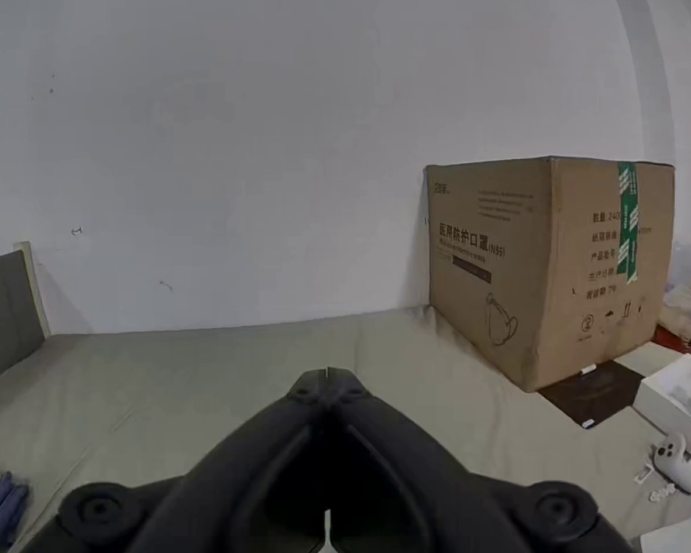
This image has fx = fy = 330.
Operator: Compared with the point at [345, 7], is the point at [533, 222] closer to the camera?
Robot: Yes
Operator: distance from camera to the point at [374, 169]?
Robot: Approximately 105.8 centimeters
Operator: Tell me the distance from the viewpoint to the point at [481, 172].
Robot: Approximately 75.7 centimeters
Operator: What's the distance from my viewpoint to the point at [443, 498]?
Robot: Approximately 5.6 centimeters
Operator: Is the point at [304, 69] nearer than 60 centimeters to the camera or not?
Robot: No
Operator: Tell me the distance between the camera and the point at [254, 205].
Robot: Approximately 102.0 centimeters
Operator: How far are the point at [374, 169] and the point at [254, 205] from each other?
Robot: Approximately 41.2 centimeters
